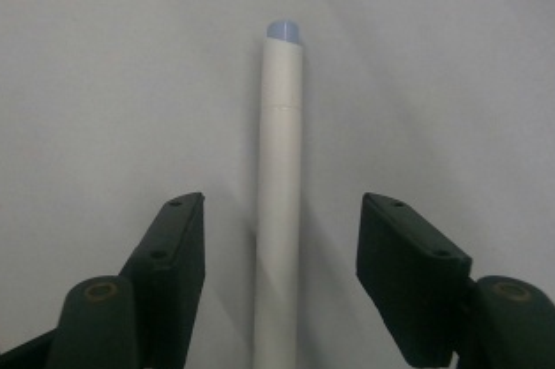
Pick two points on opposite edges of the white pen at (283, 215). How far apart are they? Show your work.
Physical size ≈ 1.2 cm
Edge pixels: (259, 215), (300, 216)
Apparent size = √((300 − 259)² + (216 − 215)²) = 41 px
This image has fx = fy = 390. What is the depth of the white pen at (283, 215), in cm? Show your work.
Depth = focal length × physical size / apparent size = 390 × 1.2 / 41 = 11.4 cm
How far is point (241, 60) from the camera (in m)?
0.131
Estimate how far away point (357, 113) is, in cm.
13.1
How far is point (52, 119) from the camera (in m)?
0.126
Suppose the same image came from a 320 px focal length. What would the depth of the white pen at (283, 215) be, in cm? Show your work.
Depth = focal length × physical size / apparent size = 320 × 1.2 / 41 = 9.4 cm
